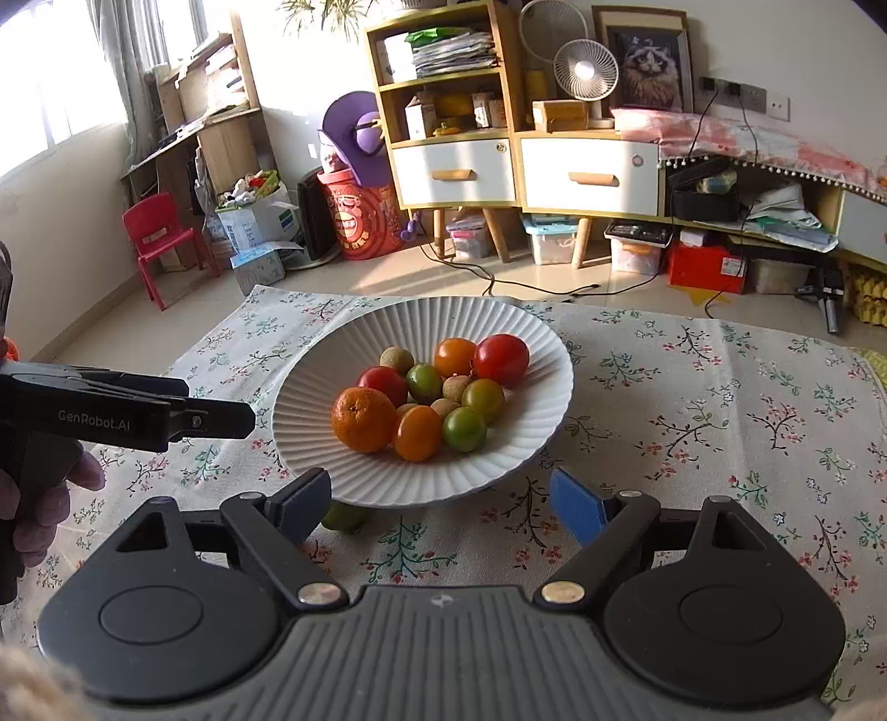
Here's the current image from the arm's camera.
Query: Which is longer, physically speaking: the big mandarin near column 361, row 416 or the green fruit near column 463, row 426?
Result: The big mandarin
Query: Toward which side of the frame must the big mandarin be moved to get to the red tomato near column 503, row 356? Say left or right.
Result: Right
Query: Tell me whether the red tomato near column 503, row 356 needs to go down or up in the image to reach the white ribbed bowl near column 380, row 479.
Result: Down
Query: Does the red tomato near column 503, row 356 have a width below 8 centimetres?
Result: Yes
